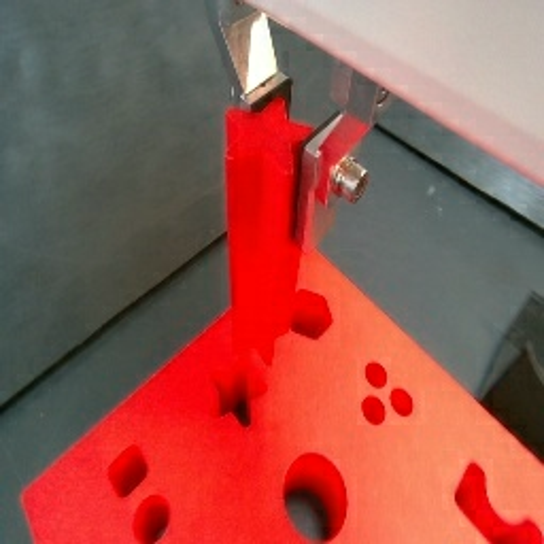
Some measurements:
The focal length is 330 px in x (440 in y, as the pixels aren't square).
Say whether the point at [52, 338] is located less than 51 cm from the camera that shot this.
Yes

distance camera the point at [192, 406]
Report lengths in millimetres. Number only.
206

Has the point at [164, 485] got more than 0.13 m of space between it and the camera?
Yes

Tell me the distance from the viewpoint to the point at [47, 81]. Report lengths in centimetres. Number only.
25.8

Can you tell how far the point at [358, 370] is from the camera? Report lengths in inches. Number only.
8.8

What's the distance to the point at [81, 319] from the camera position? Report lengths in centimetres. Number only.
27.2

